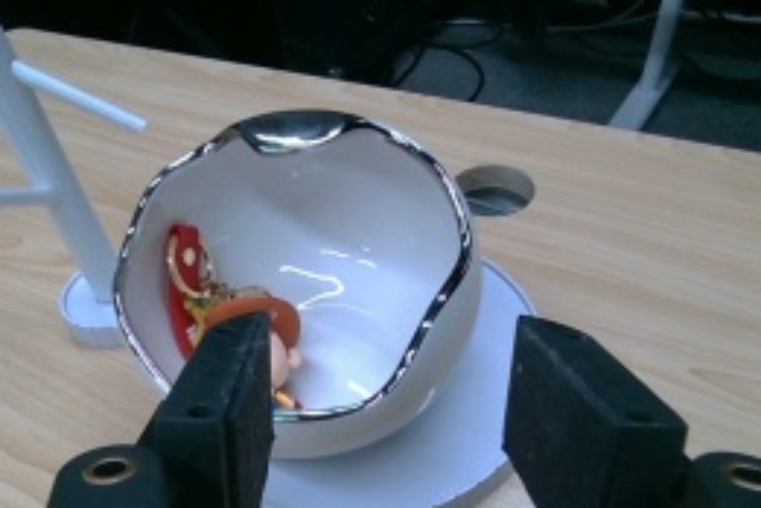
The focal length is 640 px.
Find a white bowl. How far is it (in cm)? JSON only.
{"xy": [322, 205], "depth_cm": 28.3}
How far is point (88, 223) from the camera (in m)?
0.30
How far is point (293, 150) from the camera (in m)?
0.23
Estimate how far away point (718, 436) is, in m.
0.26
